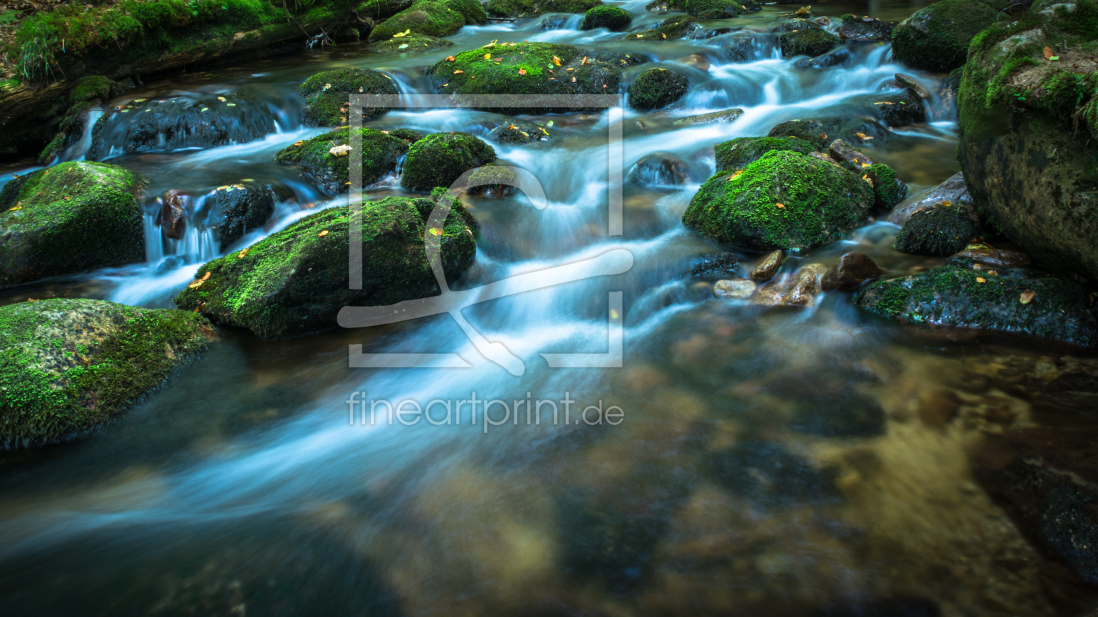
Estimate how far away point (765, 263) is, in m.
5.121
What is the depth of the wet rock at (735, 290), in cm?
507.8
